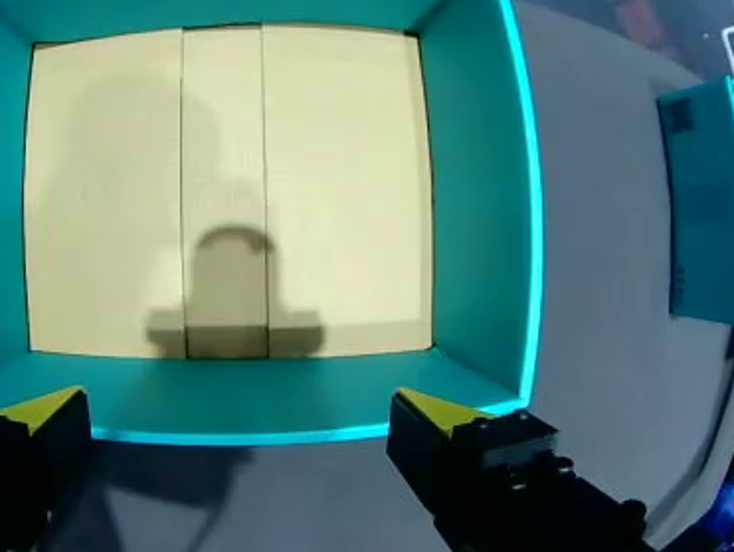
the spot at pixel (277, 6) camera range ... 277 millimeters
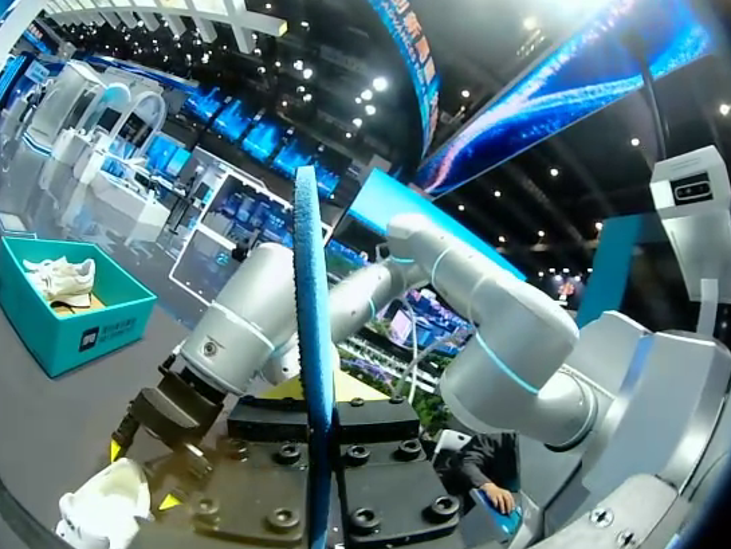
the spot at pixel (393, 167) camera range ... 6302 millimeters
